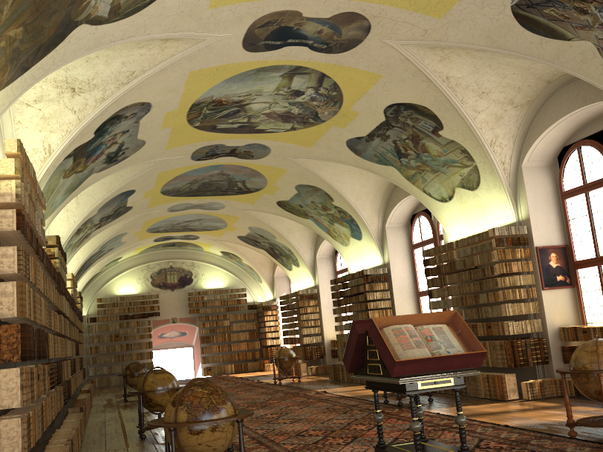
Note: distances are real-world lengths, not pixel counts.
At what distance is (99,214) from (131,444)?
33.7ft

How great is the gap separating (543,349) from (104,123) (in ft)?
34.9

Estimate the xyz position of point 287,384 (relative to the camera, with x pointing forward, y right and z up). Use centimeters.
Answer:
(2522, -56, -608)

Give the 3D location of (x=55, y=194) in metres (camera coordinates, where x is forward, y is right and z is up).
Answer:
(14.57, -5.51, 0.70)

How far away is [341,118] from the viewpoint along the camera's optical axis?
1690 cm

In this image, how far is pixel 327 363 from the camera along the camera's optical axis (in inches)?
1167

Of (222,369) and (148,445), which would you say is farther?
(222,369)

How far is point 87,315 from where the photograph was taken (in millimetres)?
36423

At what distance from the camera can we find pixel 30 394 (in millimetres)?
8662

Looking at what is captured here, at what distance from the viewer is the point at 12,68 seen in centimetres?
797

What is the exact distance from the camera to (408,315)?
8.74 metres

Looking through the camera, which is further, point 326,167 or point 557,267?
point 326,167

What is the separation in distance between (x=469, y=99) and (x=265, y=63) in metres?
4.54

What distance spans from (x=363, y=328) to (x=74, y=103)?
693 cm

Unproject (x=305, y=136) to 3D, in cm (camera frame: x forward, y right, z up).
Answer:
(1848, 11, 252)

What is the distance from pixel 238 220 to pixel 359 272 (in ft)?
28.2

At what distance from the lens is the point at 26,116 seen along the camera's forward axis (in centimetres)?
1194

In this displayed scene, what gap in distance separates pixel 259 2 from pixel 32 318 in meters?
6.23

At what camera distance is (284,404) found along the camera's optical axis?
17.9 m

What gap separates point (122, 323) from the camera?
119 feet

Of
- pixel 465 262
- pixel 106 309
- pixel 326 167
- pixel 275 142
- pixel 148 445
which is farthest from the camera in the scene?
pixel 106 309

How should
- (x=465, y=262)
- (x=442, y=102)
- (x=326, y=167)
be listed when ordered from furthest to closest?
(x=326, y=167)
(x=465, y=262)
(x=442, y=102)
